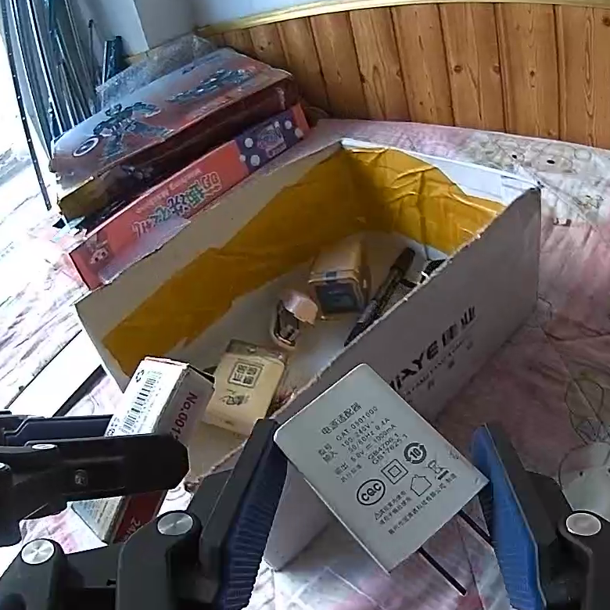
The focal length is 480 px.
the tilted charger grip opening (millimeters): 30
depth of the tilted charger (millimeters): 101
